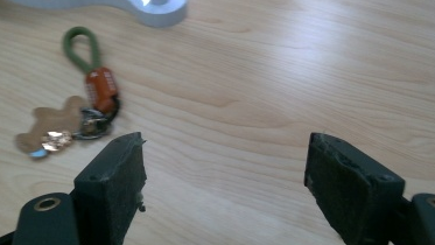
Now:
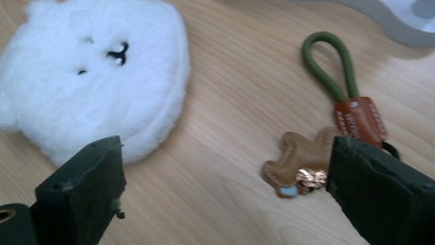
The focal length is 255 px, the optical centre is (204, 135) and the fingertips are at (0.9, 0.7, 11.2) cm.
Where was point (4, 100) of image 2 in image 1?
out of view
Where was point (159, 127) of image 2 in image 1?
out of view
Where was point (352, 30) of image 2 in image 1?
[113, 23]
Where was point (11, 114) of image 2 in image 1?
out of view
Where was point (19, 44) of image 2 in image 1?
out of view
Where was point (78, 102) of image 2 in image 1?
out of view
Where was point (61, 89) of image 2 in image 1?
out of view
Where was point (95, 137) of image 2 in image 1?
out of view
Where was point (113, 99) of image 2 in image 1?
out of view
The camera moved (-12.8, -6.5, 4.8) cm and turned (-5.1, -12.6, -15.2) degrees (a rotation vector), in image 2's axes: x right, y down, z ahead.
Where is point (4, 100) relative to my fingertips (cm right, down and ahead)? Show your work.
Same point in image 1: out of view, so can't triangulate
Depth by eye ≈ 15.7 cm
Right of the camera ≈ -12.5 cm
Down from the camera ≈ -2.1 cm
Offset = (right, down, depth) - fingertips = (-12.5, -2.1, 15.7) - (0.9, 0.7, 11.2) = (-13.4, -2.8, 4.5) cm
Is that point where the fingertips would close? no
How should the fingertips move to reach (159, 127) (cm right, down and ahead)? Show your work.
Same point in image 1: out of view, so can't triangulate
Depth by eye ≈ 16.2 cm
Right of the camera = (x - centre x) × depth / focal length = (159 - 204) × 16.2 / 255 = -2.9 cm
Down from the camera = (y - centre y) × depth / focal length = (127 - 135) × 16.2 / 255 = -0.5 cm
Offset = (right, down, depth) - fingertips = (-2.9, -0.5, 16.2) - (0.9, 0.7, 11.2) = (-3.8, -1.2, 5.0) cm
Is that point where the fingertips would close? no
